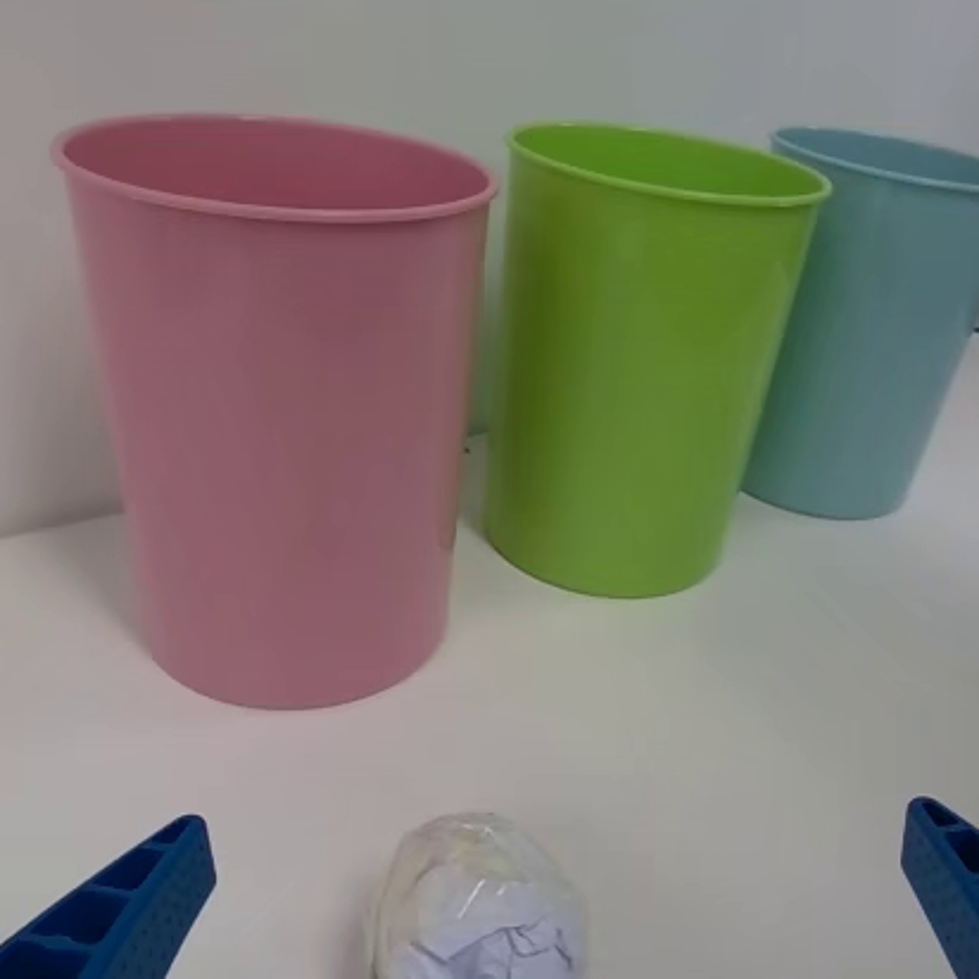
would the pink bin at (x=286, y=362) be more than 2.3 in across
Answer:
yes
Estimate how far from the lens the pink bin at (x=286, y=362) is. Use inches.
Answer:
13.0 in.
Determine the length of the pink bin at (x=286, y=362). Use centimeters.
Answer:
Looks like 26.1 cm.
